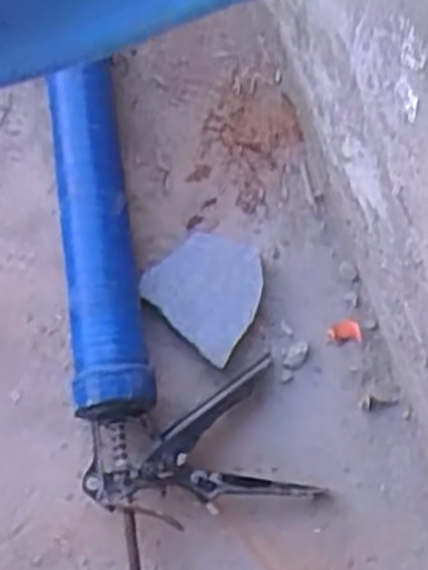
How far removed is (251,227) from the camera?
74.4 cm

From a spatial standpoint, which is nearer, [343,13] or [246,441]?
[343,13]

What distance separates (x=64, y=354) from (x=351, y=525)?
0.826ft

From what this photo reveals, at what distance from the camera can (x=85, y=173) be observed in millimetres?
694

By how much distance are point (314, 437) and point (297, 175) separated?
21.8 centimetres

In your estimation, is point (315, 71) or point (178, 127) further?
point (178, 127)

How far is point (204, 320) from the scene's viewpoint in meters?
0.698

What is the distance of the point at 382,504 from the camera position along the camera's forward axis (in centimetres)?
67.4

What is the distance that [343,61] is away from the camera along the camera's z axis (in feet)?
2.075

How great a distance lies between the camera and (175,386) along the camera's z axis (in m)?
0.693

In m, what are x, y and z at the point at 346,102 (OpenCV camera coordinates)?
(0.094, -0.129, 0.649)

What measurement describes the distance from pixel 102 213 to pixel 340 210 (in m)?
0.189

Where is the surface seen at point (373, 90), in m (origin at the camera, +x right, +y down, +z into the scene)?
(0.103, -0.126, 0.595)

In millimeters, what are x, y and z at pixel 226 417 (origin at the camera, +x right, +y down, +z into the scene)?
(9, 100, 688)

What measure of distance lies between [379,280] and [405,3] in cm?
23.8

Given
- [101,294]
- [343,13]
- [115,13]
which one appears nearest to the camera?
[115,13]

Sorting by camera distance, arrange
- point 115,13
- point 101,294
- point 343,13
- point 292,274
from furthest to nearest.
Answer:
1. point 292,274
2. point 101,294
3. point 343,13
4. point 115,13

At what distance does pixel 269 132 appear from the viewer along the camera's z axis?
769 millimetres

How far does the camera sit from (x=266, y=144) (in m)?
0.766

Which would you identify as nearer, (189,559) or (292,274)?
(189,559)

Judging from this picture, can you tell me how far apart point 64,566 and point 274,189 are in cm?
33.7

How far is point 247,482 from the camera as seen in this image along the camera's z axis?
67.0cm

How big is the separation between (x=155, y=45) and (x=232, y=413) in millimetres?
323
